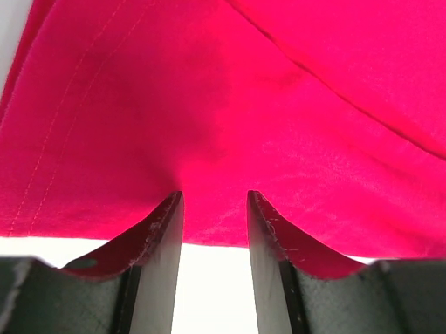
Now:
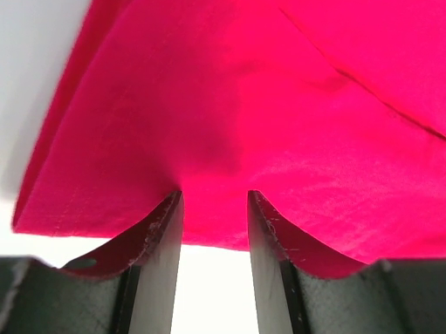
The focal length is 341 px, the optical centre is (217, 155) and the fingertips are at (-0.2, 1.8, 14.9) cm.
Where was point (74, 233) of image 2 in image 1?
[31, 234]
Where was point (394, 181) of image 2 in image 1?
[358, 172]
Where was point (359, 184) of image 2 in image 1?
[325, 174]
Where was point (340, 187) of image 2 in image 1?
[307, 178]
